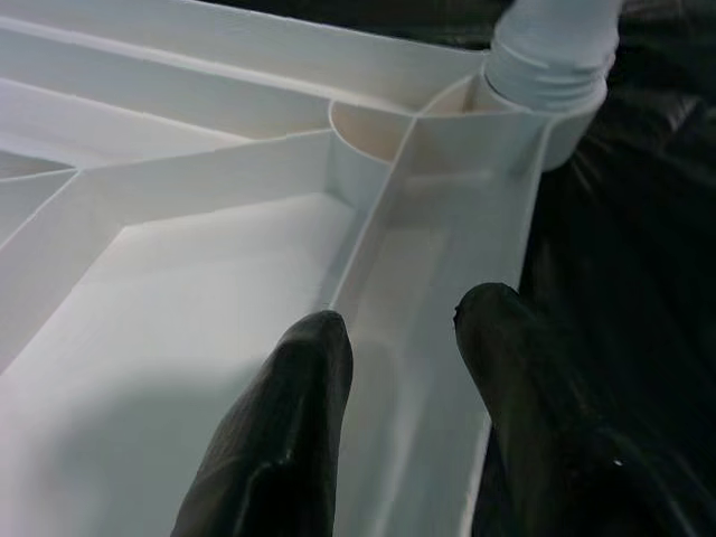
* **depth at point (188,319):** 16.3 cm
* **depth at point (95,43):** 22.4 cm
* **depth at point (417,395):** 13.5 cm
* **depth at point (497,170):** 20.5 cm
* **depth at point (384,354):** 14.6 cm
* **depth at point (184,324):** 16.2 cm
